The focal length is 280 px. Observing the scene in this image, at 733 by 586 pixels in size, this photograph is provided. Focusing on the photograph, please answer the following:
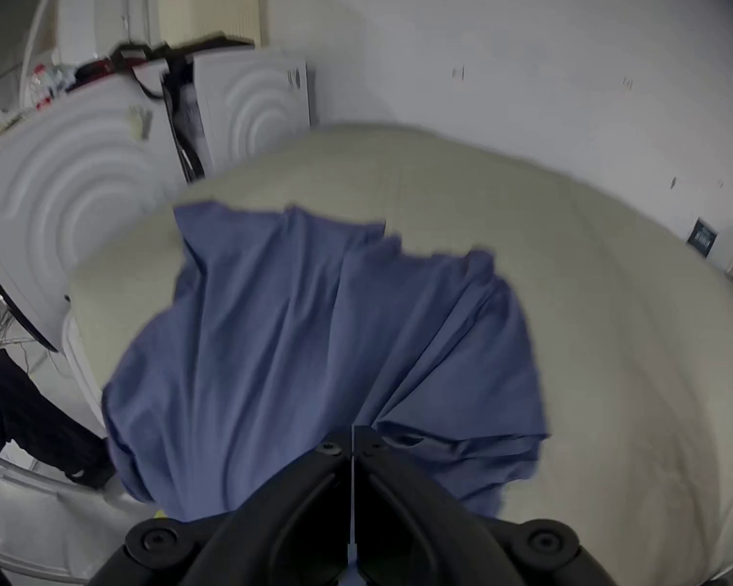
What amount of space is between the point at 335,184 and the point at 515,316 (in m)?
0.381

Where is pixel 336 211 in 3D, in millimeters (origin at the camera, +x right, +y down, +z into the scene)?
(-45, -124, 408)

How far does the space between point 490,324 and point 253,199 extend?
0.423 m

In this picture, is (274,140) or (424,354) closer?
(424,354)

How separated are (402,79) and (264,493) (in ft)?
4.090

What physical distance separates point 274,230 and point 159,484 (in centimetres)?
30.1

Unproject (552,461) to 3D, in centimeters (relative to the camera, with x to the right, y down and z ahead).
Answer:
(14.9, 12.9, 15.8)

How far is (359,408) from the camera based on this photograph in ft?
0.594

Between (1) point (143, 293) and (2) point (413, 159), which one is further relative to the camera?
(2) point (413, 159)

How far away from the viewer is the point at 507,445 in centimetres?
16.5

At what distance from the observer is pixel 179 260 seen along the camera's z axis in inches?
12.30

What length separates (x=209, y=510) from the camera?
0.121 m

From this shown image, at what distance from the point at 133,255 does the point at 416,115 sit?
1.079 metres

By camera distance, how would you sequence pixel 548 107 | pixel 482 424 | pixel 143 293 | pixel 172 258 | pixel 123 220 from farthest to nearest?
pixel 548 107, pixel 123 220, pixel 172 258, pixel 143 293, pixel 482 424

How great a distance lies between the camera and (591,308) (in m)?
0.279

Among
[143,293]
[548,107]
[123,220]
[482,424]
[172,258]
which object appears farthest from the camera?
[548,107]

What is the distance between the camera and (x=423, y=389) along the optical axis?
193 mm

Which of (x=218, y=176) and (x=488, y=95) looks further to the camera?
(x=488, y=95)

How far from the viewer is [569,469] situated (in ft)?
0.493

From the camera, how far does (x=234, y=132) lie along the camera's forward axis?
700mm

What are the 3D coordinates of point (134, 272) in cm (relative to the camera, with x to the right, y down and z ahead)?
(-32.7, -3.5, 29.9)

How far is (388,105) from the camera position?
98.3cm

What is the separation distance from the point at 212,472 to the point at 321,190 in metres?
0.444
